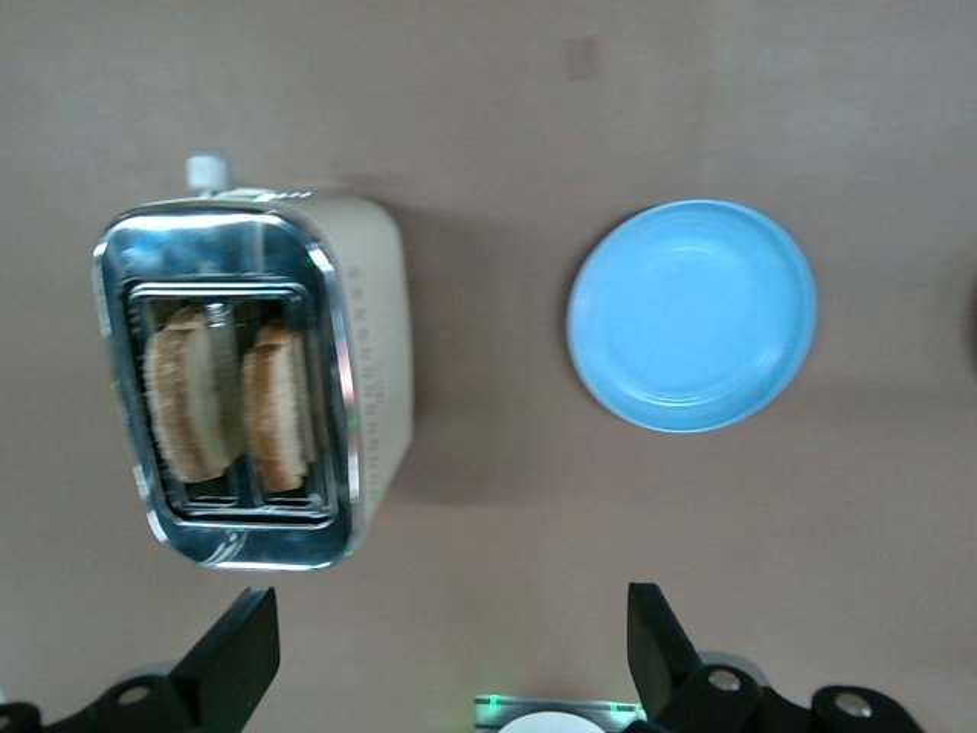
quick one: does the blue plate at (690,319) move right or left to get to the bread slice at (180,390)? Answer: left
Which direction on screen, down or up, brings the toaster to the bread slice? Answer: down
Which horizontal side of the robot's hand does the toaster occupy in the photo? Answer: left
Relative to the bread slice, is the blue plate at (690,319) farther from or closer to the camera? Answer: farther
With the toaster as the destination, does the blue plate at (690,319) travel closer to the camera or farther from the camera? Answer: closer
